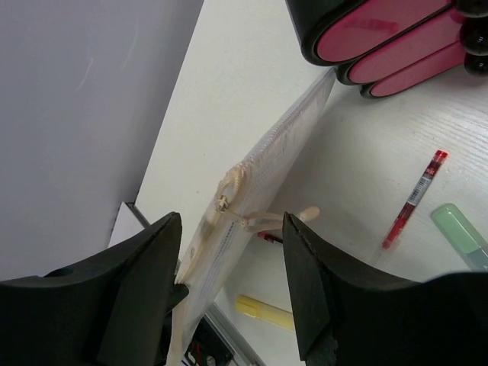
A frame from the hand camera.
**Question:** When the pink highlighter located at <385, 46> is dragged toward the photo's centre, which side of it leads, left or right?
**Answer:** left

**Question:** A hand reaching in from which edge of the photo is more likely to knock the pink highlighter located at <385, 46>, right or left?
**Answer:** right

